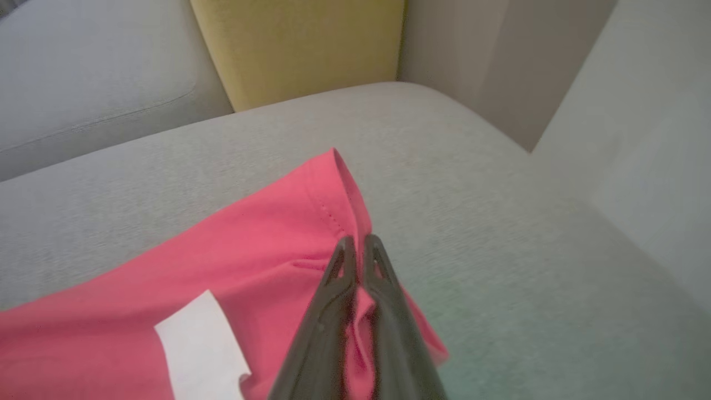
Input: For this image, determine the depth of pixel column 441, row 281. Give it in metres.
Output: 0.187 metres
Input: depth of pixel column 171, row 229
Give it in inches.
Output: 8.2 inches
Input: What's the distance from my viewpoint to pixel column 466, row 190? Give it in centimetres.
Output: 24.0 centimetres
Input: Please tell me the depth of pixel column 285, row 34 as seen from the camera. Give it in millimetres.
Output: 378 millimetres
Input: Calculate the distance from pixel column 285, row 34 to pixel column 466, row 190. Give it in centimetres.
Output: 33.6 centimetres
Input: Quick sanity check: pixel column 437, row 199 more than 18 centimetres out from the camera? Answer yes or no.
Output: yes
